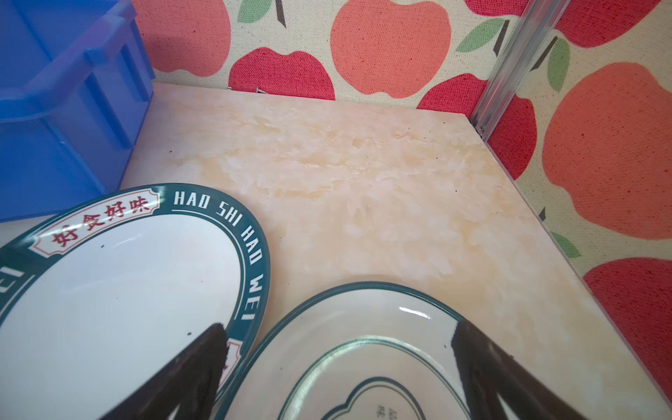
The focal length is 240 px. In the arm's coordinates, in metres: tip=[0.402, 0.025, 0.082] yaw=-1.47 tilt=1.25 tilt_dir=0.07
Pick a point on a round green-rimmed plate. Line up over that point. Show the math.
Round green-rimmed plate: pixel (358, 356)
Going straight down, the gripper lands at: (326, 372)
Offset right in the image: about 0.020 m
Offset up in the image: about 0.008 m
Image right, in the arm's axes = (cos(yaw), sin(yaw)) = (cos(-1.47), sin(-1.47)) = (0.101, -0.995)
Image up, in the arm's axes = (-sin(yaw), cos(yaw)) = (0.995, 0.101)
Move = offset right * image right + offset up * image up = 0.020 * (0.101, -0.995) + 0.008 * (0.995, 0.101) = (0.010, -0.019) m
Target = tip + move = (0.402, 0.025) + (0.010, -0.019) = (0.412, 0.006) m
Distance to move = sqrt(0.010^2 + (-0.019)^2) = 0.021 m
Lined up before the move (within 0.02 m)? 0.021 >= 0.02, so no
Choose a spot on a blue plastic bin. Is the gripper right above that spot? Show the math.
Blue plastic bin: pixel (75, 67)
Going straight down, the gripper lands at: (326, 372)
Offset right in the image: about -0.187 m
Offset up in the image: about 0.148 m
Image right, in the arm's axes = (cos(yaw), sin(yaw)) = (cos(-1.47), sin(-1.47)) = (0.101, -0.995)
Image up, in the arm's axes = (-sin(yaw), cos(yaw)) = (0.995, 0.101)
Move = offset right * image right + offset up * image up = -0.187 * (0.101, -0.995) + 0.148 * (0.995, 0.101) = (0.128, 0.201) m
Target = tip + move = (0.402, 0.025) + (0.128, 0.201) = (0.530, 0.226) m
Distance to move = sqrt(0.128^2 + 0.201^2) = 0.238 m
Lined up (within 0.02 m)? 0.238 >= 0.02, so no
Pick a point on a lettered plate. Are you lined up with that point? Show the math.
Lettered plate: pixel (148, 264)
Going straight down, the gripper lands at: (326, 372)
Offset right in the image: about -0.133 m
Offset up in the image: about 0.061 m
Image right, in the arm's axes = (cos(yaw), sin(yaw)) = (cos(-1.47), sin(-1.47)) = (0.101, -0.995)
Image up, in the arm's axes = (-sin(yaw), cos(yaw)) = (0.995, 0.101)
Move = offset right * image right + offset up * image up = -0.133 * (0.101, -0.995) + 0.061 * (0.995, 0.101) = (0.047, 0.138) m
Target = tip + move = (0.402, 0.025) + (0.047, 0.138) = (0.449, 0.163) m
Distance to move = sqrt(0.047^2 + 0.138^2) = 0.146 m
Lined up (within 0.02 m)? 0.146 >= 0.02, so no
